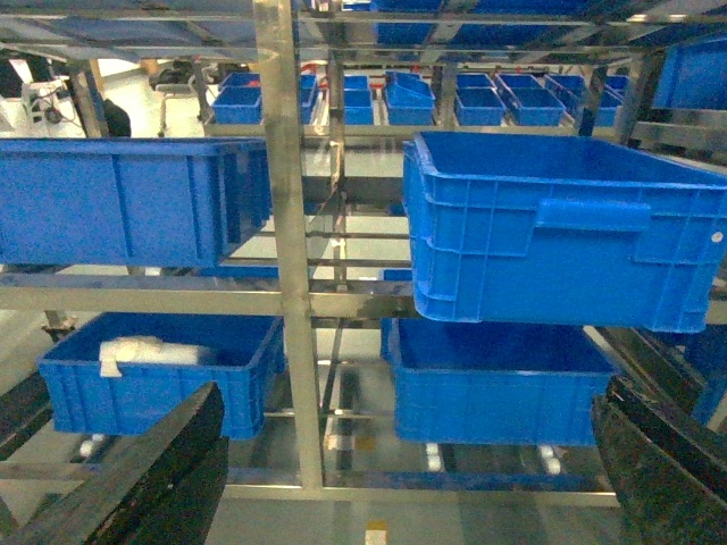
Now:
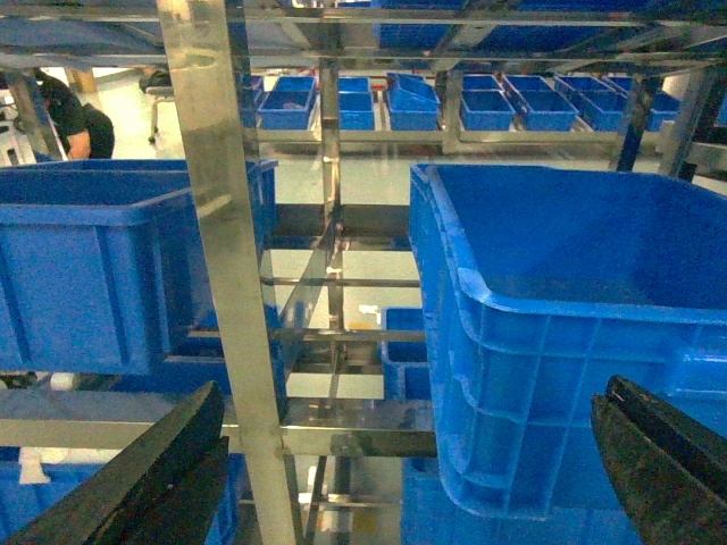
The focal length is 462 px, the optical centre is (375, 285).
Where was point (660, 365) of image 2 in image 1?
[533, 211]
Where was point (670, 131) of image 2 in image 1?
[619, 113]
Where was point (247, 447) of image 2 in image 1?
[285, 310]
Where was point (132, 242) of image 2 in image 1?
[208, 168]
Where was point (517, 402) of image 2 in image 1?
[456, 240]
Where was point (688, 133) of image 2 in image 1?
[632, 114]
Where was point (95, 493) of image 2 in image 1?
on the gripper
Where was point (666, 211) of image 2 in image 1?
[593, 165]
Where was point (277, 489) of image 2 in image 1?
[305, 346]
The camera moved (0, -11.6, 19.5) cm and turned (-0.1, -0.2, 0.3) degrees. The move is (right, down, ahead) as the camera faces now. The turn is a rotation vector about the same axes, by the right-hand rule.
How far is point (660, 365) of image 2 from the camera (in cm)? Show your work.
In image 1: (533, 211)
Lens distortion: small
With the camera's turn undone = (533, 211) rotated by (0.1, 0.2, -0.3) degrees = (534, 209)
Parallax in y = 209 - 365 = -156 px
Pixels from centre = 209 - 285 = -76 px
Depth = (focal length * move down - pixels from centre * move ahead) / parallax = (462 * (-11.6) - (-76) * 19.5) / (-156) = (-5359.2 - (-1482)) / (-156) = -3877.2 / (-156) = 24.9 cm
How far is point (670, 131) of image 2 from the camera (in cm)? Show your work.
In image 1: (619, 113)
Lens distortion: small
With the camera's turn undone = (619, 113) rotated by (0.1, 0.2, -0.3) degrees = (620, 110)
Parallax in x = 620 - 670 = -50 px
Pixels from centre = 620 - 375 = 245 px
Depth = (focal length * move right - pixels from centre * move ahead) / parallax = (462 * 0 - 245 * 19.5) / (-50) = (0 - 4777.5) / (-50) = -4777.5 / (-50) = 95.5 cm
